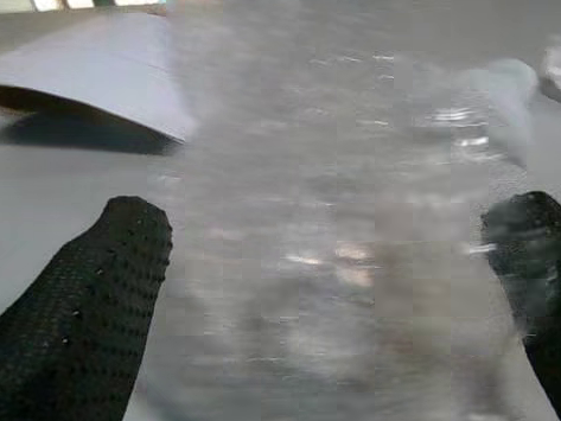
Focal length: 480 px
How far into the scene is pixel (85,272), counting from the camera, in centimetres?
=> 7.2 cm
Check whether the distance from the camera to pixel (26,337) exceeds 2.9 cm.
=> yes
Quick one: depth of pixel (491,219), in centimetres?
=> 9.4 cm
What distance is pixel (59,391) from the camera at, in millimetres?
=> 64 mm
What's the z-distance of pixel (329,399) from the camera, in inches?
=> 4.0 in
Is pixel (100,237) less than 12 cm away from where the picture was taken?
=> yes
